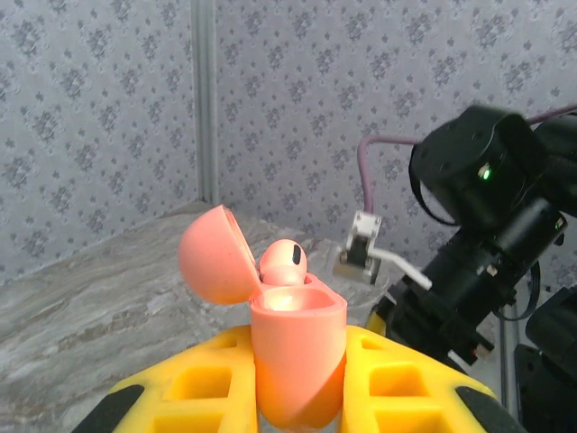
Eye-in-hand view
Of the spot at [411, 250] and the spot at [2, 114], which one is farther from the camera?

The spot at [411, 250].

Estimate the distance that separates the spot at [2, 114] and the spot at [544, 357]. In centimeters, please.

Roughly 81.3cm.

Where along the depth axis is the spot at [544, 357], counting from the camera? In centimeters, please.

Roughly 42.0cm.

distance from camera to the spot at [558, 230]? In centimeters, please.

Roughly 25.4cm.

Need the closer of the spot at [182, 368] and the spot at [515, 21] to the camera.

The spot at [182, 368].

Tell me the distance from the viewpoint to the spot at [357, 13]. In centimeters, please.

Roughly 66.4cm.

